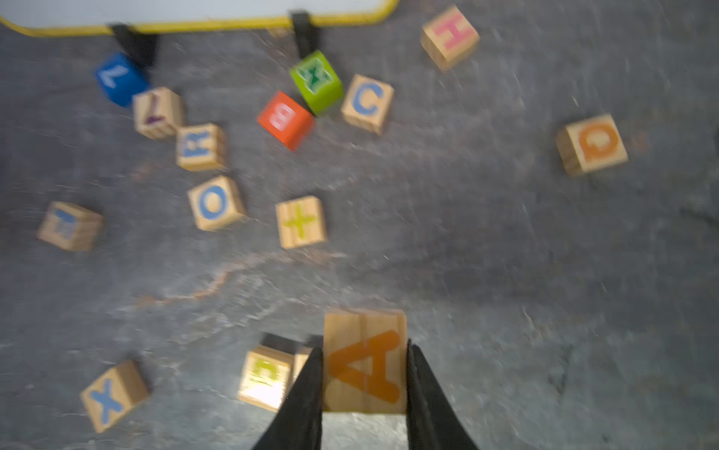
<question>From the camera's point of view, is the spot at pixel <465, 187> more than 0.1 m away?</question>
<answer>Yes</answer>
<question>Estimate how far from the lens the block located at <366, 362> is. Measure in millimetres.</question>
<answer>82 mm</answer>
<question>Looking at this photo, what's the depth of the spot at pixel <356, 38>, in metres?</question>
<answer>0.211 m</answer>
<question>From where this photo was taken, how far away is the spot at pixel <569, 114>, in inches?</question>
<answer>7.4 in</answer>
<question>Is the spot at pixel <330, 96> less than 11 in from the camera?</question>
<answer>Yes</answer>
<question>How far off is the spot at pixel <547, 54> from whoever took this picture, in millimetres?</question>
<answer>194 mm</answer>
